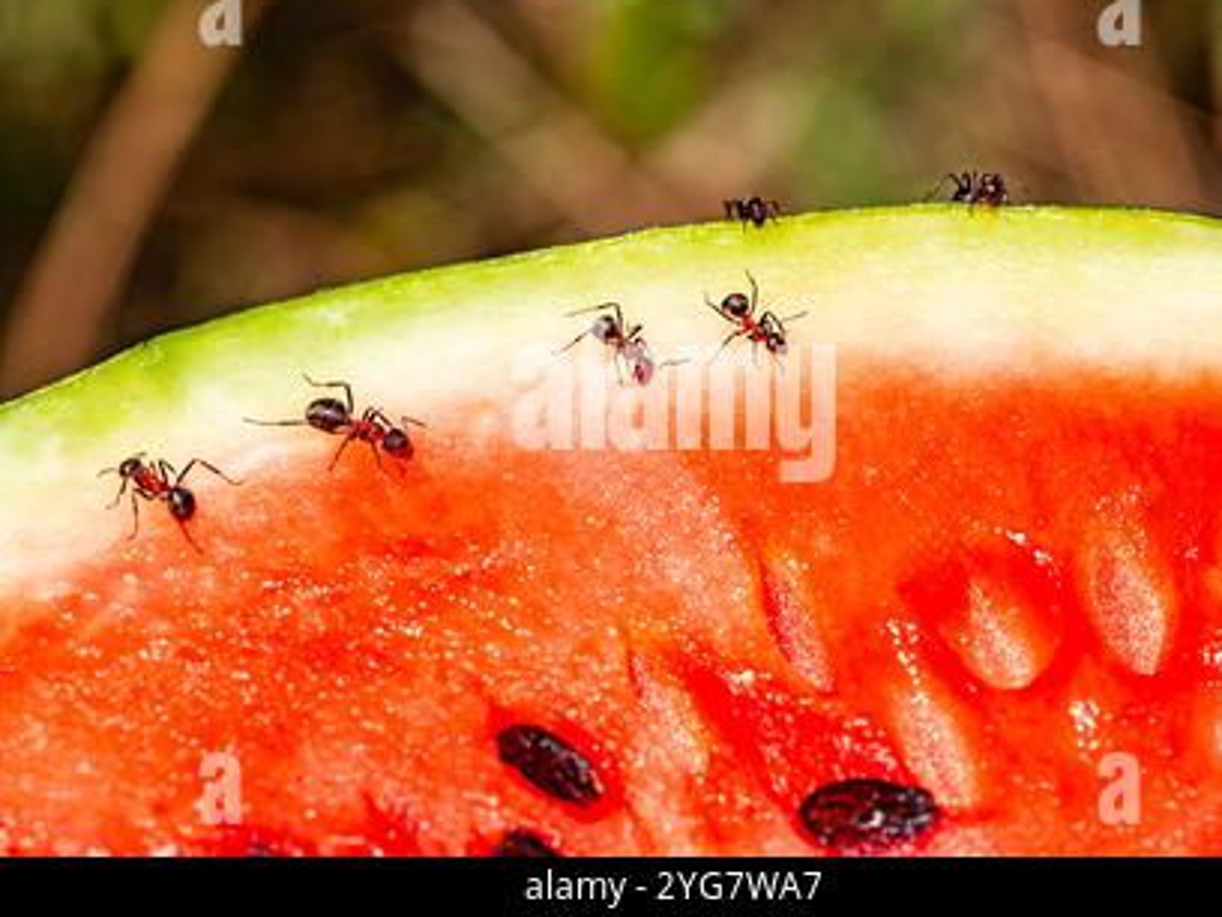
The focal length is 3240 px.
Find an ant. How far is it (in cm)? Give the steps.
Position in the image: (351, 424)
Edges: (247, 418), (411, 442)
Size in the image = √((411 − 247)² + (442 − 418)²) = 166 px
True size ≈ 1.1 cm
Distance = focal length × true size / size in the image = 3240 × 1.1 / 166 = 21.5 cm
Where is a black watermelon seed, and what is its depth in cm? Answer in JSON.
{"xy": [867, 813], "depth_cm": 20.9}
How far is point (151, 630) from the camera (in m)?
0.216
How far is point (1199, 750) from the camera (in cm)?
21.3
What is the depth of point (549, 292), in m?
0.220
